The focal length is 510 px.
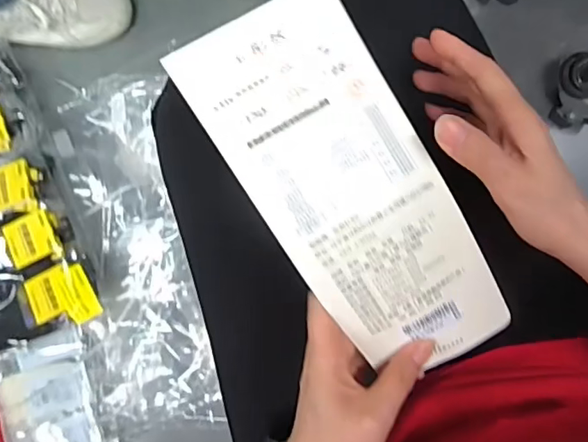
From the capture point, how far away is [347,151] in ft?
0.856

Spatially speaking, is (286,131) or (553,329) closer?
(286,131)

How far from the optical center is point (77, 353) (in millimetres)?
792

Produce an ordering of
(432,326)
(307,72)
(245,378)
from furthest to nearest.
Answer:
(245,378), (432,326), (307,72)

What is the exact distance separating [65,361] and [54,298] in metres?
0.109

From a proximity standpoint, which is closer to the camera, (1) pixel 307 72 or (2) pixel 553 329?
(1) pixel 307 72

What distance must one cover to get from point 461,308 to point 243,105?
16.4cm

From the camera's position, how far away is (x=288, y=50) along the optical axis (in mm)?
259

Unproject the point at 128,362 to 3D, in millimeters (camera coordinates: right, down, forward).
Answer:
(-211, 191, 752)

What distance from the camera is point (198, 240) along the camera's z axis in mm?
412

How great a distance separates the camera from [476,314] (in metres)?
0.288

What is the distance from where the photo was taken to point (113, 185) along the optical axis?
31.73 inches

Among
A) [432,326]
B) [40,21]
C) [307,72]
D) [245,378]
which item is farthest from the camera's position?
[40,21]

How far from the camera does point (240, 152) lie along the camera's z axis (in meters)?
0.261

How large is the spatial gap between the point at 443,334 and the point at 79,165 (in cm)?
64.8

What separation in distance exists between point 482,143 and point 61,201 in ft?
2.154

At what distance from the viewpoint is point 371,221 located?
0.263m

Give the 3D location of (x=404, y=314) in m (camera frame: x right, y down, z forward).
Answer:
(0.064, 0.053, 0.280)

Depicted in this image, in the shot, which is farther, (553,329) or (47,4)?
(47,4)

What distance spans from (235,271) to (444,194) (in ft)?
0.687

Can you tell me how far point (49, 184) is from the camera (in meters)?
0.768

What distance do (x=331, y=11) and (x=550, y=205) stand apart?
0.150 meters

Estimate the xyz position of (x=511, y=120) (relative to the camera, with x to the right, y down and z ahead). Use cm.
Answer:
(11.7, -5.4, 25.4)
